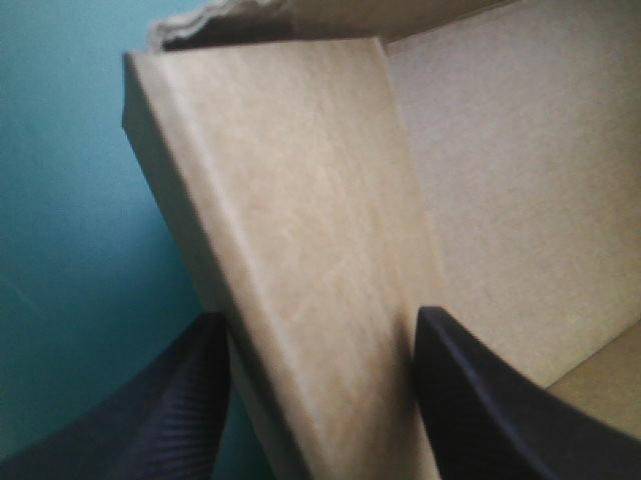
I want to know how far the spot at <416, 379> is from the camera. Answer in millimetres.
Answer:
About 117mm.
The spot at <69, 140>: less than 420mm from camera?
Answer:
Yes.
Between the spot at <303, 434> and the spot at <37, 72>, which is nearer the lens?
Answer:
The spot at <303, 434>.
